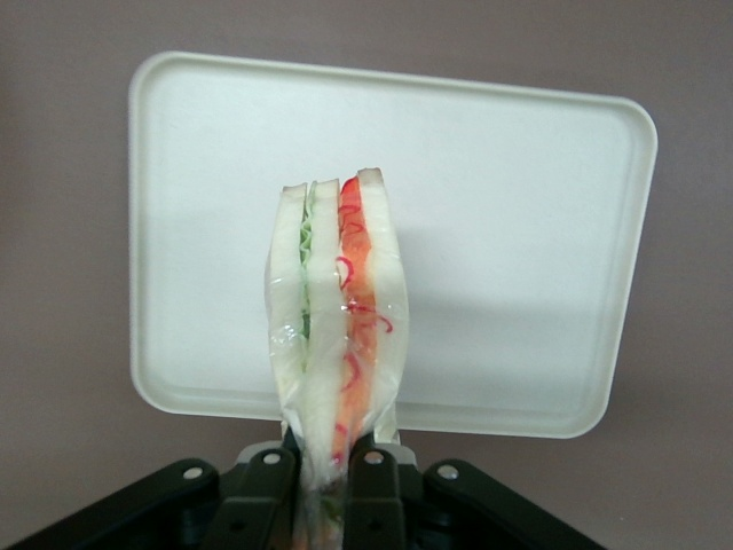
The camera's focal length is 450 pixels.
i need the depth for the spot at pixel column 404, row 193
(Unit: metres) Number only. 0.33
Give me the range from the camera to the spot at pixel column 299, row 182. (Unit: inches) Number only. 13
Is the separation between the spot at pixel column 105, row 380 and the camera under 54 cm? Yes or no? Yes
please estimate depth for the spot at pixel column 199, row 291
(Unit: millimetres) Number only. 342
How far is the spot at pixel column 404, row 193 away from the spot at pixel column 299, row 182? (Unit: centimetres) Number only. 8
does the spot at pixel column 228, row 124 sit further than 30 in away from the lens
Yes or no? No
